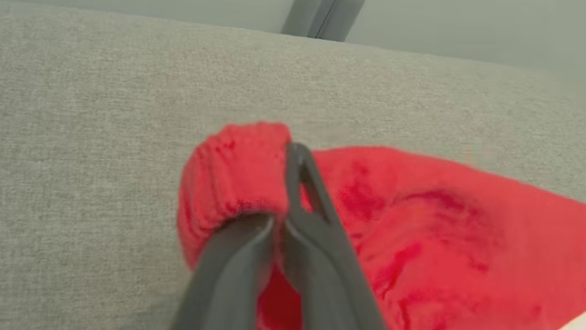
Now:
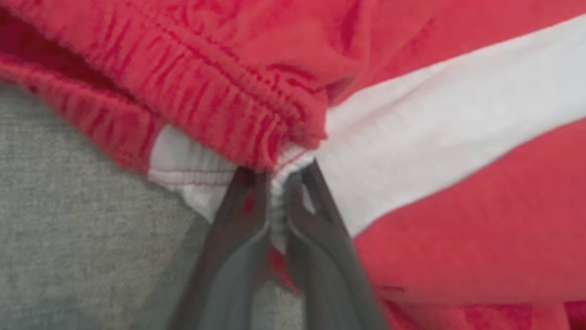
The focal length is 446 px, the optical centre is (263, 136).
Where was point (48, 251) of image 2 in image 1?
out of view
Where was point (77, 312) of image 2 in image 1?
out of view
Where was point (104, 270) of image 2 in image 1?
out of view
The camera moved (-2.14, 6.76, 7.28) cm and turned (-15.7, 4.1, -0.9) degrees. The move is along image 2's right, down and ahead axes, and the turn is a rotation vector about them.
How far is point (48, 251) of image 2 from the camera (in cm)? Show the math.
Match in image 1: out of view, so can't triangulate
Depth by eye ~ 9.3 cm
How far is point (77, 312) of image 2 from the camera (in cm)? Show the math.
Match in image 1: out of view, so can't triangulate
Depth by eye ~ 9.2 cm
